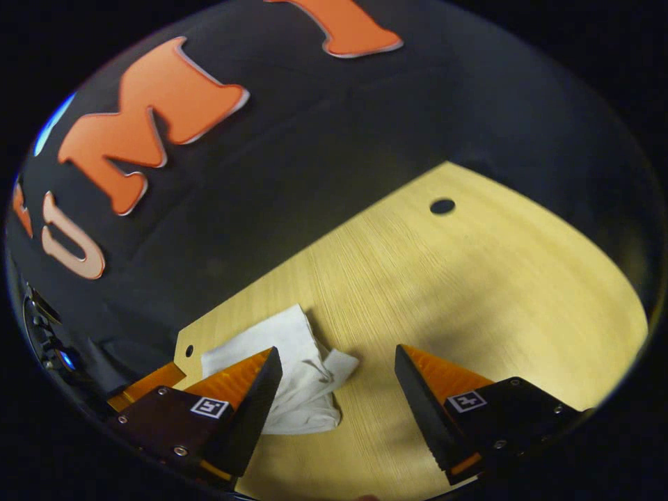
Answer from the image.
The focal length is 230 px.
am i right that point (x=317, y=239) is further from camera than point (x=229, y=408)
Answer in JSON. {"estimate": true}
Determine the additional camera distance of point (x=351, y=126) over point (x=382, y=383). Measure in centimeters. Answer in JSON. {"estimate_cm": 11.5}
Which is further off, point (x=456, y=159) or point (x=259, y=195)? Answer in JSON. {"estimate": "point (x=456, y=159)"}
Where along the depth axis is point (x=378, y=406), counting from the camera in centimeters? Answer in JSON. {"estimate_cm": 21.8}
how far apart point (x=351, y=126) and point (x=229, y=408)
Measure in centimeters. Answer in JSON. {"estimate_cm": 45.6}
